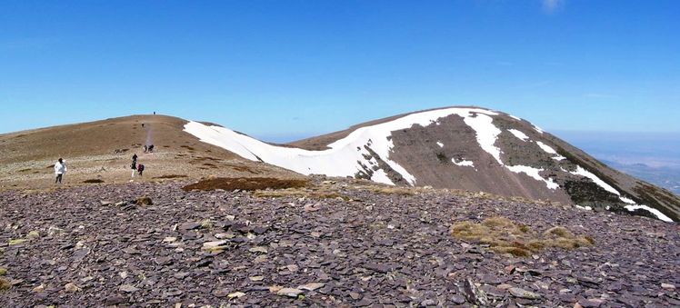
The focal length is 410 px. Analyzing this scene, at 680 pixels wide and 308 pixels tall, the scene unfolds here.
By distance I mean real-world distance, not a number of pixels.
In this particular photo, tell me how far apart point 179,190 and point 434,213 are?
20.0 m

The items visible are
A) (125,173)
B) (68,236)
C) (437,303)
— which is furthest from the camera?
(125,173)

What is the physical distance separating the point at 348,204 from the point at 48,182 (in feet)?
119

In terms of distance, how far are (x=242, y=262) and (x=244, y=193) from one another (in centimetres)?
1546

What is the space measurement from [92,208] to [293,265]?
17457 mm

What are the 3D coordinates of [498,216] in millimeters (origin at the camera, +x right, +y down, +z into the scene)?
(9741, 3852, 25125)

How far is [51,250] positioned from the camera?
1792 cm

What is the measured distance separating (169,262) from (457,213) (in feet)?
55.6

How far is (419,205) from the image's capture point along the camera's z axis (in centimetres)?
2803

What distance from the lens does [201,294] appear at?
13289mm

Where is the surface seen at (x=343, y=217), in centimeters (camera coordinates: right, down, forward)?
(18, 354, 2277)

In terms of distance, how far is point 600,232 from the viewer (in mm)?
23500

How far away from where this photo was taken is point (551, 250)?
1870 centimetres

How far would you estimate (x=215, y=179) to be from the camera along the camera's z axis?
37.6 metres

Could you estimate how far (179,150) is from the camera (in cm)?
7456

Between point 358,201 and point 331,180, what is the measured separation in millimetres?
13430

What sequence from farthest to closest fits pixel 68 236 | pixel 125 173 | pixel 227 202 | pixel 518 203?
1. pixel 125 173
2. pixel 518 203
3. pixel 227 202
4. pixel 68 236

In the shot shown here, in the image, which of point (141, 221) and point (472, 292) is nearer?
point (472, 292)

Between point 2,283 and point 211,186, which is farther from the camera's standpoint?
point 211,186

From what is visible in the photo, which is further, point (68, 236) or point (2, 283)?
point (68, 236)

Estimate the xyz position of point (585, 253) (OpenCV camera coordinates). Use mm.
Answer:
(11203, 4515, 18641)

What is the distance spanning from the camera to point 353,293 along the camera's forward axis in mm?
13234

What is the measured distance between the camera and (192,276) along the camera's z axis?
575 inches
